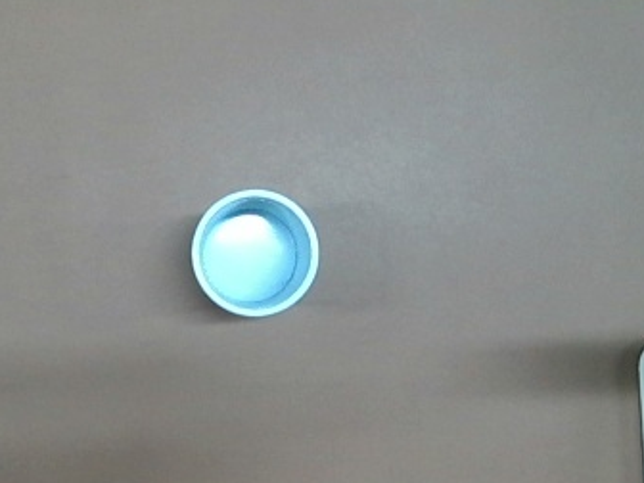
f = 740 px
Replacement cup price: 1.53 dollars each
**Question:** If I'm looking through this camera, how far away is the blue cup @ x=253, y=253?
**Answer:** 61.4cm

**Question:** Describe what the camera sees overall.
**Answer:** A round, light blue, open-topped container sits on a plain greyish-brown surface, seen from above. Part of another object with a pale edge shows at the right side, with a soft shadow next to it.

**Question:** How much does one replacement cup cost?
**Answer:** One replacement cup costs 1.53 dollars.

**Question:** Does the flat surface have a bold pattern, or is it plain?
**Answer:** It is plain

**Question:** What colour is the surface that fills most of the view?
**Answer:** Greyish brown

